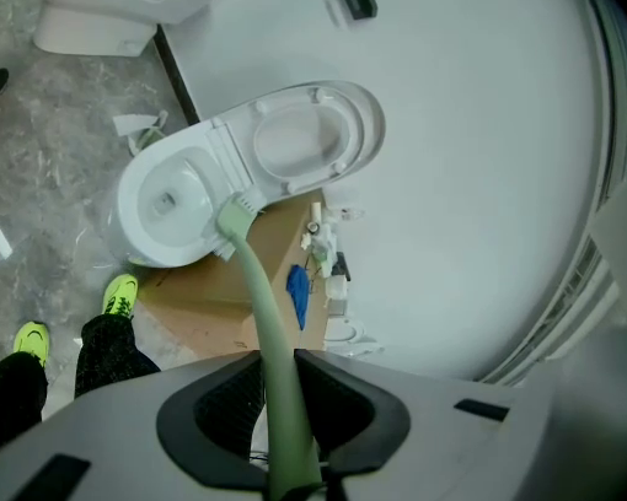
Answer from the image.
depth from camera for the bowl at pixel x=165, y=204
It's about 65.3 cm away.

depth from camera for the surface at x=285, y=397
It's about 8.3 cm away.

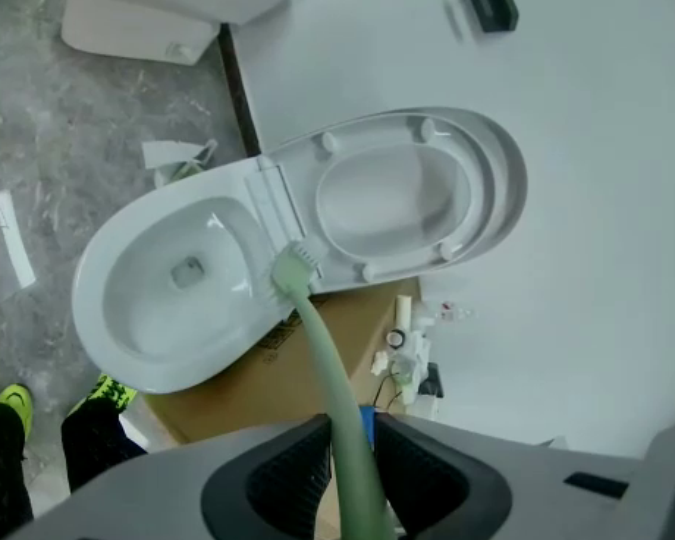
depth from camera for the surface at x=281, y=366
It's about 44.4 cm away.

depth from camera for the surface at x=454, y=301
It's about 74.0 cm away.

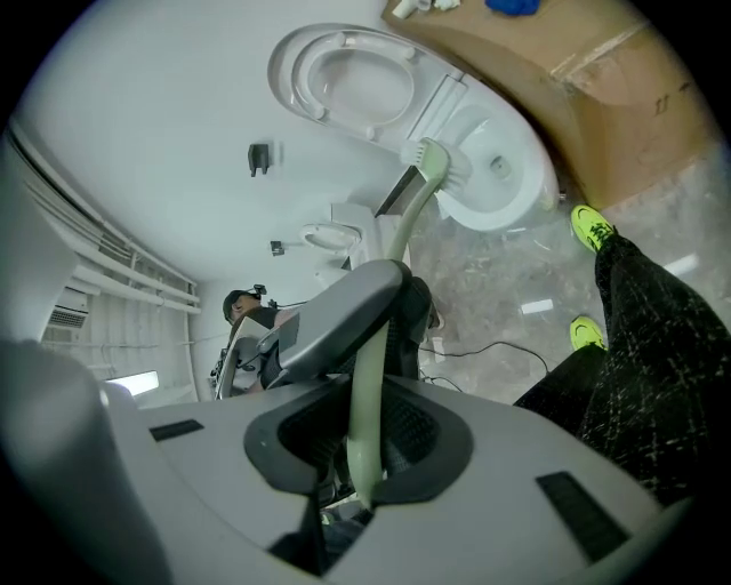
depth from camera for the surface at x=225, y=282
It's about 265.3 cm away.

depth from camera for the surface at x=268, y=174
It's about 99.6 cm away.

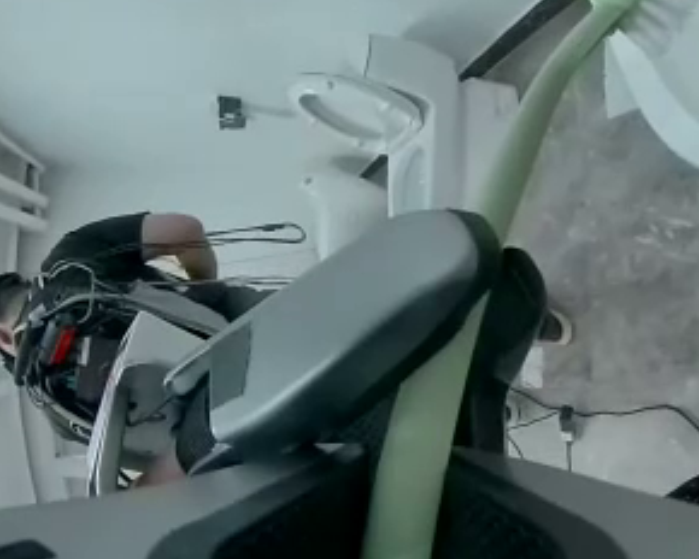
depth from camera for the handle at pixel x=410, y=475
It's about 9.1 cm away.

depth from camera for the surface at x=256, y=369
It's about 9.4 cm away.

